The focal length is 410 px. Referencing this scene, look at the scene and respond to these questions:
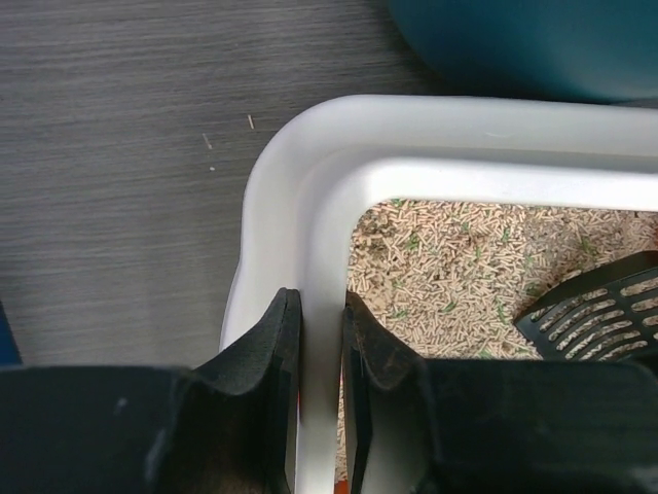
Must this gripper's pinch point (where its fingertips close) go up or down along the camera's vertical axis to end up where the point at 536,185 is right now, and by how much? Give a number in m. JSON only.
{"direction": "up", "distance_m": 0.038}

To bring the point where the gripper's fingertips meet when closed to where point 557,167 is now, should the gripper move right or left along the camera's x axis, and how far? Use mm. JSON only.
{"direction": "right", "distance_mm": 74}

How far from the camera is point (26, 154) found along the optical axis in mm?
250

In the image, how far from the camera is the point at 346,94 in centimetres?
26.2

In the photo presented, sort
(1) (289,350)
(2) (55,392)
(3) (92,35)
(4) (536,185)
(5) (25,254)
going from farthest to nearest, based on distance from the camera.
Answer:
(5) (25,254)
(3) (92,35)
(4) (536,185)
(1) (289,350)
(2) (55,392)

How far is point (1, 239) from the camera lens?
258mm

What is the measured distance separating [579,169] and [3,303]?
0.333m

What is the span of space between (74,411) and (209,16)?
0.270 m

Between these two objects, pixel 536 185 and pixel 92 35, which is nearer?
pixel 536 185

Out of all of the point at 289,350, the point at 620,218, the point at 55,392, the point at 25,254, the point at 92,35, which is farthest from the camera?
the point at 620,218

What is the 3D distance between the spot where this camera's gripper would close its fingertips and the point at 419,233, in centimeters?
14.0

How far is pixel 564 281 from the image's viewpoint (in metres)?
0.293

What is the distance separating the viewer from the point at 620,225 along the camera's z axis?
0.285m

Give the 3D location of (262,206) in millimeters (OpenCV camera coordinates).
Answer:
(-27, -17, 165)

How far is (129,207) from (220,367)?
22.2cm

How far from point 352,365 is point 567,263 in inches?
10.64

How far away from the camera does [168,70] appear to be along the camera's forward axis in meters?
0.249

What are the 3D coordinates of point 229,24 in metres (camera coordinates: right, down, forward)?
(-0.062, -0.139, 0.248)

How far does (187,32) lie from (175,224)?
0.394 ft

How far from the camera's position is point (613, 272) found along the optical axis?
28.7cm

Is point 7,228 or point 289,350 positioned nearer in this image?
point 289,350

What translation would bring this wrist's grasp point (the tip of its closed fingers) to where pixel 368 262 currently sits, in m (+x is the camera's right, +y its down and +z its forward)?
(0.029, -0.009, 0.118)

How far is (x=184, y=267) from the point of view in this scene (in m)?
0.274

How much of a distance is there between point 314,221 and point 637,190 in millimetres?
104

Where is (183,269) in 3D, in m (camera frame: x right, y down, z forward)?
(-0.100, 0.014, 0.274)

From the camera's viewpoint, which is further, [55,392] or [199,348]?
[199,348]

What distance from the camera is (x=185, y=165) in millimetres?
261
